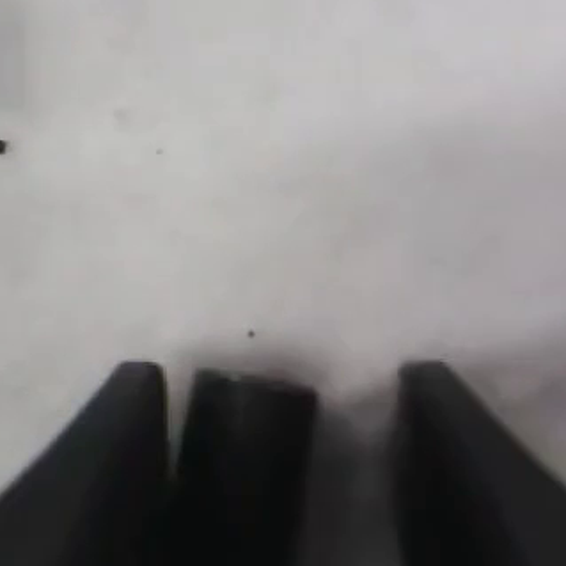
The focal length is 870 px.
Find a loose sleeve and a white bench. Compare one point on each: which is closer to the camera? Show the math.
Loose sleeve: pixel (236, 485), depth ≈ 11.0 cm
White bench: pixel (428, 66), depth ≈ 14.0 cm
Comparison: 11.0 < 14.0
Closer: loose sleeve
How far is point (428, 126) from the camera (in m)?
0.137
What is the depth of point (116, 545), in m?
0.088
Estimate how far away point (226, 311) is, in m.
0.135
